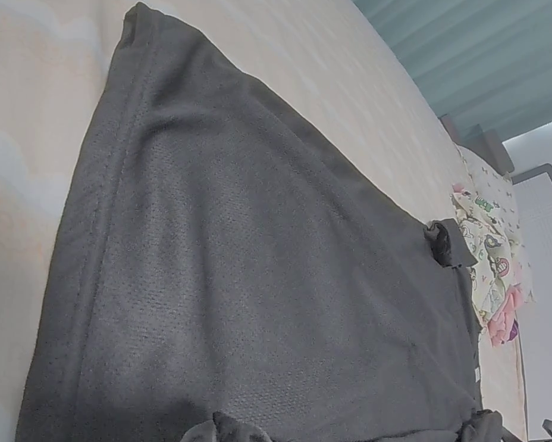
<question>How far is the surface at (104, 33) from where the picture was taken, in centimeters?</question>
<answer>13.4</answer>
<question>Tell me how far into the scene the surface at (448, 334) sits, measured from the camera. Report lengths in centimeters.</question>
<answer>32.7</answer>
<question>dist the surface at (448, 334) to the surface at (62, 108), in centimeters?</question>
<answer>40.1</answer>
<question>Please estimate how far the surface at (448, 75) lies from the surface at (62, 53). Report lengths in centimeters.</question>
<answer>191.0</answer>
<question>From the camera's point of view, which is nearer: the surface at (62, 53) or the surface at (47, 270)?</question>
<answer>surface at (47, 270)</answer>
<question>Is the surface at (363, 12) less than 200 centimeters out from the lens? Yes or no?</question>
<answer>Yes.</answer>
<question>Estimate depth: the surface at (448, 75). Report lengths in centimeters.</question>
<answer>155.0</answer>
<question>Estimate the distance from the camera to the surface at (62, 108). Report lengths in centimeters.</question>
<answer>10.3</answer>
